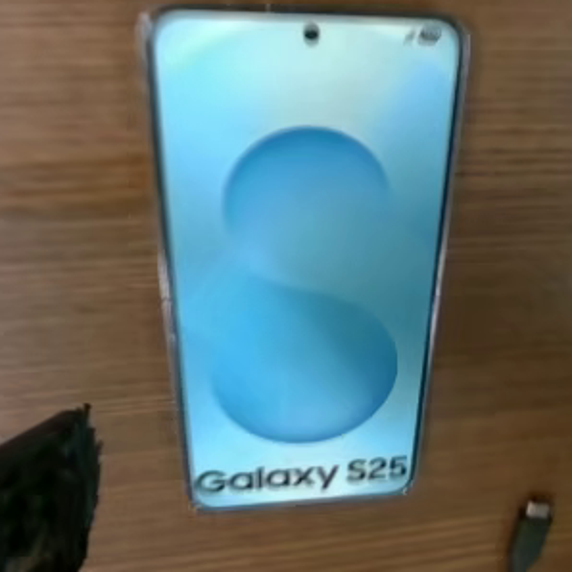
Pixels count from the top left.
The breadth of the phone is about 71 millimeters.
